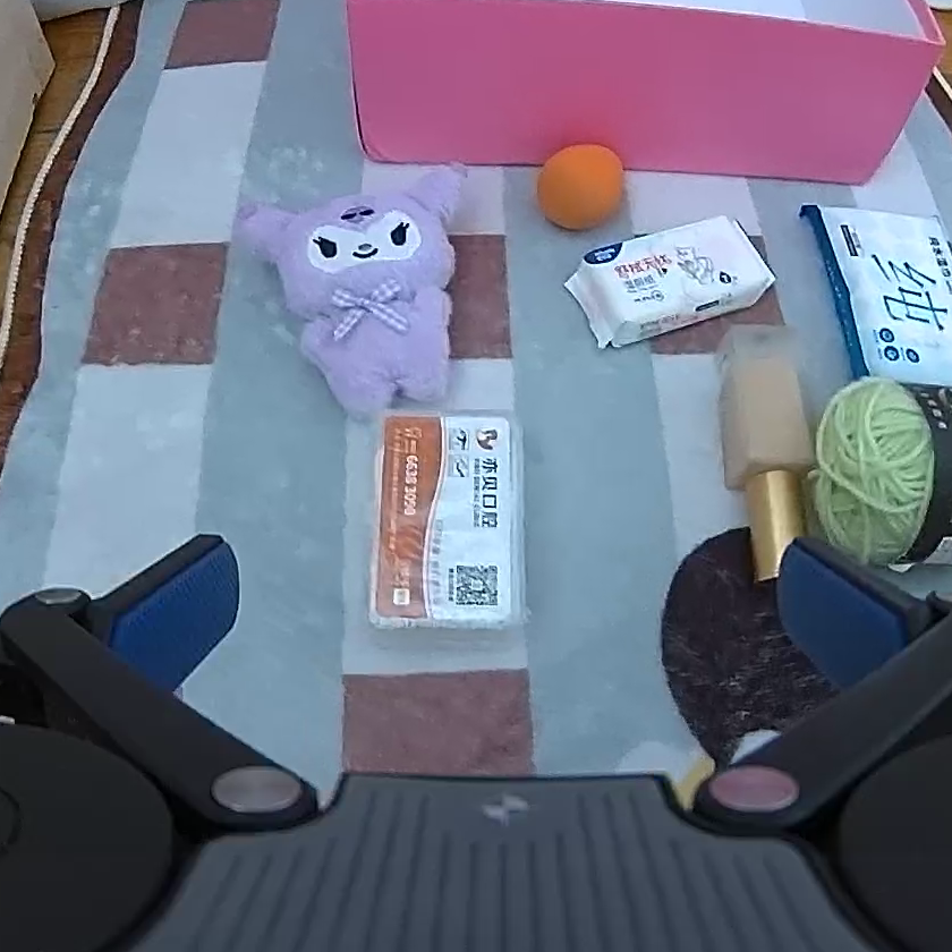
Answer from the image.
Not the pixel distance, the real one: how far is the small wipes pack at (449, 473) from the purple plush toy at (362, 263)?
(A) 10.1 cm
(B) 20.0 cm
A
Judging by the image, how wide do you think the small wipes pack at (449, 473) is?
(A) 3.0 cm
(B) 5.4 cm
B
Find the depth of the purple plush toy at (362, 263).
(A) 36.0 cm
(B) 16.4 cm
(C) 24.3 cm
A
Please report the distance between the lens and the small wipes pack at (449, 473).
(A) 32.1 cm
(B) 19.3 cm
A
